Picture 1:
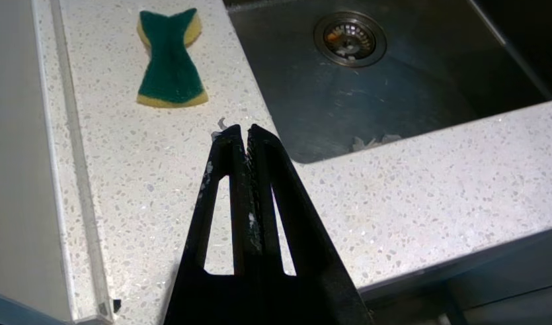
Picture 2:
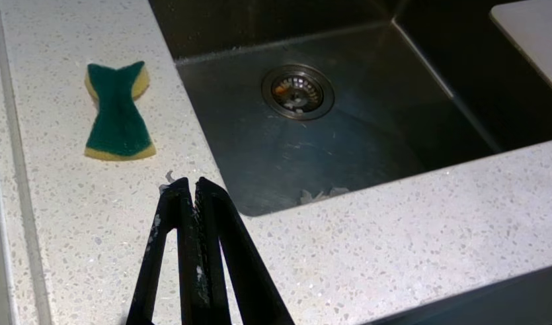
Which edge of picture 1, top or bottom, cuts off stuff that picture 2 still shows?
Top.
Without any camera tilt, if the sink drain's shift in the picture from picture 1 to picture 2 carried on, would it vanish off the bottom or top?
Bottom.
